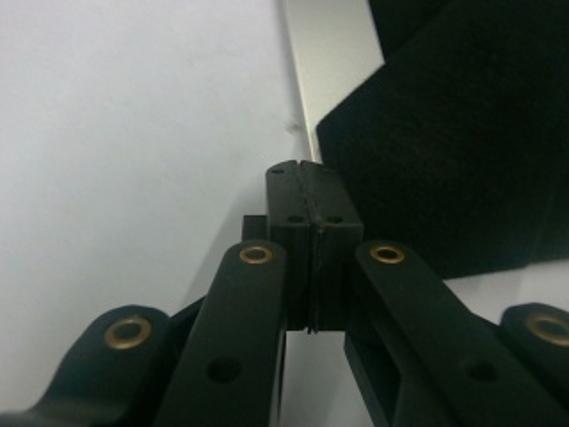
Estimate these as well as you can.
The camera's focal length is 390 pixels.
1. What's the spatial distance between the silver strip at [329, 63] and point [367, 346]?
95 millimeters
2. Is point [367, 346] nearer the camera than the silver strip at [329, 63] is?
yes
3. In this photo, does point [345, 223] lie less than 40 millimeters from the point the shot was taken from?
no
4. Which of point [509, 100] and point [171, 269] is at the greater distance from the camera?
point [509, 100]
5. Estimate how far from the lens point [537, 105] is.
129 millimeters
